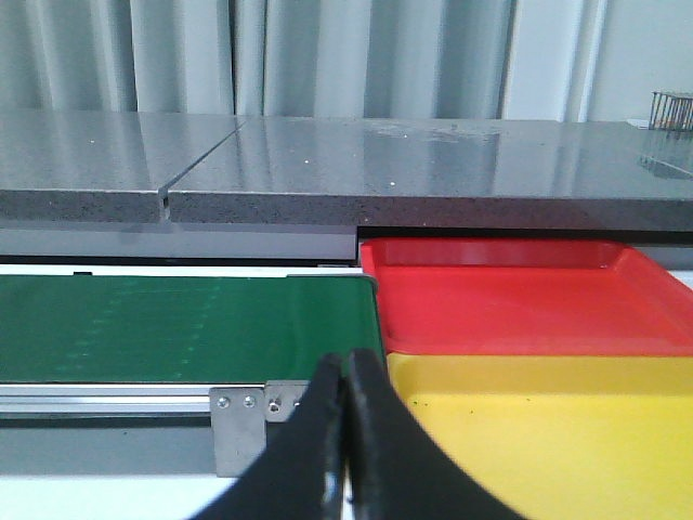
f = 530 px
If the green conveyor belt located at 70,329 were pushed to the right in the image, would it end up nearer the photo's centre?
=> Yes.
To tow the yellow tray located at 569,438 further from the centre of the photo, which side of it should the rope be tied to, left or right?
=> Right.
